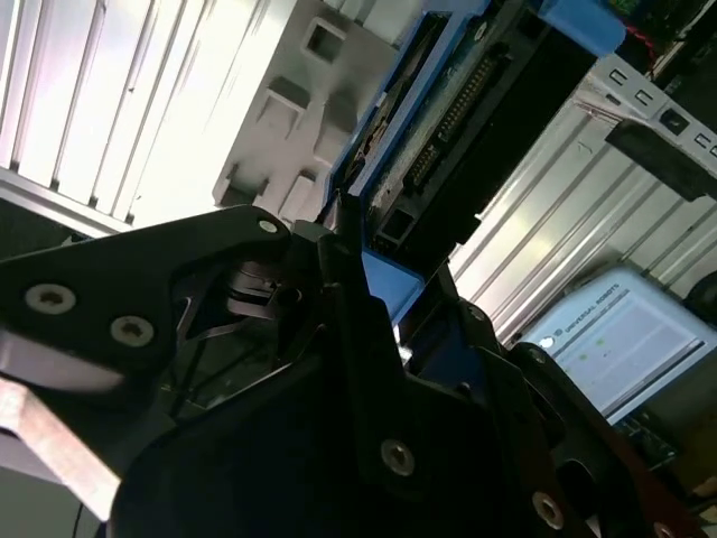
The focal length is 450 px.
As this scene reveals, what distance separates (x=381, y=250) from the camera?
12.8 cm

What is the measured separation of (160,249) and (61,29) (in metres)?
0.436

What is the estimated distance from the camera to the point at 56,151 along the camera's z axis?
44.9cm

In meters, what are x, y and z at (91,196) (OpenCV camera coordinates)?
(-0.286, -0.076, 0.476)

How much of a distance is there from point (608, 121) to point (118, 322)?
448 millimetres

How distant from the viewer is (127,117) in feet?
1.421

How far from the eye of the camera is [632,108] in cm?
26.8

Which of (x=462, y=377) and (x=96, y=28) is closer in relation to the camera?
(x=462, y=377)

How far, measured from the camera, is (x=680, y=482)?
6.058ft

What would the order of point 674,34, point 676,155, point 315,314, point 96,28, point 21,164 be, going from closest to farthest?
point 315,314 → point 676,155 → point 674,34 → point 96,28 → point 21,164

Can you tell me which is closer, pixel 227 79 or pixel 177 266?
pixel 177 266

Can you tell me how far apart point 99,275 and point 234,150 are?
0.399 meters

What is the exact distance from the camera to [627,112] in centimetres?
29.3

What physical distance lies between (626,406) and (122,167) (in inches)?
27.96

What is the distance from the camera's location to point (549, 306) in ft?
1.839

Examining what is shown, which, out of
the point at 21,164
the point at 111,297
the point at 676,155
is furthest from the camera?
the point at 21,164

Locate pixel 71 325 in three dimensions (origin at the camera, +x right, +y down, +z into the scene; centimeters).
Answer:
(-4.1, 0.8, 6.3)

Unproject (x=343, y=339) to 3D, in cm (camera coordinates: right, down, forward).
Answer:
(-0.2, 1.3, 8.1)

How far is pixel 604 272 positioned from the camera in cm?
50.5

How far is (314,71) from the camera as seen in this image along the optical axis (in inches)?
16.06

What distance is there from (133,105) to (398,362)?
0.447m

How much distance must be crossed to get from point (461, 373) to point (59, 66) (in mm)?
477
